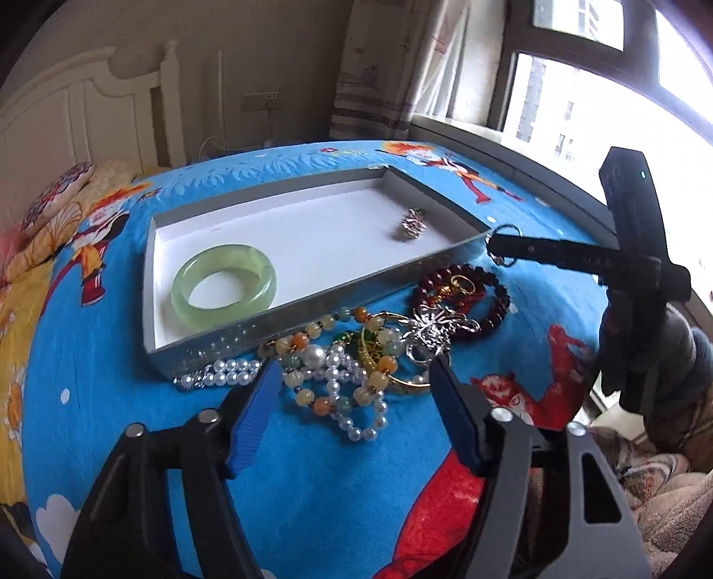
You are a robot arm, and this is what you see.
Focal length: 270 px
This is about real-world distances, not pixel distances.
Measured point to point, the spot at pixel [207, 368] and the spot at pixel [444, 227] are 0.26 m apart.
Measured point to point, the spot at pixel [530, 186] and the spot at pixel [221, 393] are 0.63 m apart.
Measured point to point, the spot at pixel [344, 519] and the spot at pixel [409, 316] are 0.14 m apart.
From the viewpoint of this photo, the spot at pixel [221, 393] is 0.14 m away.
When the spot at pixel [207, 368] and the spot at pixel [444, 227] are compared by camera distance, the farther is the spot at pixel [444, 227].
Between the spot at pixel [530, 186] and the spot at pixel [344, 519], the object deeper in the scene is the spot at pixel [530, 186].
